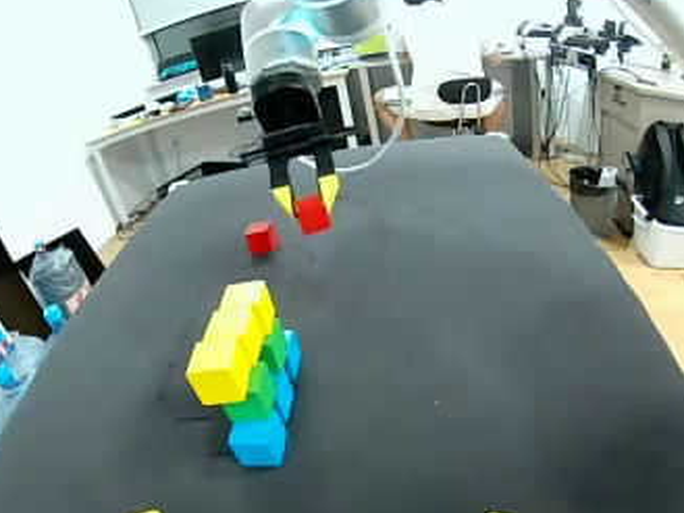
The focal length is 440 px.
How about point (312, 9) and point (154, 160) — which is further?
point (154, 160)

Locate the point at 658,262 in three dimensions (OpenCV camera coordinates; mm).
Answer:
(1380, -63, 1570)

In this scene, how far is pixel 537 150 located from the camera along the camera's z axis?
263.9 cm

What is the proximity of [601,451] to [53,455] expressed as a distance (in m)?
0.467

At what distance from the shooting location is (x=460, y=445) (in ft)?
0.892

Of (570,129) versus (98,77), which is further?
(98,77)

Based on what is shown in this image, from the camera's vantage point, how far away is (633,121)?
1583 millimetres

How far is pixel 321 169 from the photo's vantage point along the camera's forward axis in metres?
0.485

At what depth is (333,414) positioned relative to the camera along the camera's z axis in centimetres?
31.4

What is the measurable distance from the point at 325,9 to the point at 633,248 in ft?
6.116

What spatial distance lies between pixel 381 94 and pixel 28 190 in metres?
2.157

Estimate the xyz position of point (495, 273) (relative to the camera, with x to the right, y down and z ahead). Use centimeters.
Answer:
(15.9, 1.2, 43.7)

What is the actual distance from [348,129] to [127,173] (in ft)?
10.160

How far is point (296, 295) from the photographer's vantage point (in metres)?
0.459

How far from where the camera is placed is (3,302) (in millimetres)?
1484

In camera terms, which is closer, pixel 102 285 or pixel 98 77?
pixel 102 285

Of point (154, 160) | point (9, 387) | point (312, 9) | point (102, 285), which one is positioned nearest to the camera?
point (312, 9)

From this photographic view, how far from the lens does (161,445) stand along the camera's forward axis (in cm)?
31.2

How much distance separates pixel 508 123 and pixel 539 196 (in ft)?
8.638

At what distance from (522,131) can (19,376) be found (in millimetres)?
3081

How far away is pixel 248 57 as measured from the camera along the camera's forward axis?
55.1 cm

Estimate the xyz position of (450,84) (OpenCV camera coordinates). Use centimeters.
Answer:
(54.3, -90.3, 207.8)

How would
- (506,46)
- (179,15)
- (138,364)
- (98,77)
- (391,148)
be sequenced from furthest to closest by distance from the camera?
(179,15) > (98,77) > (506,46) > (391,148) > (138,364)
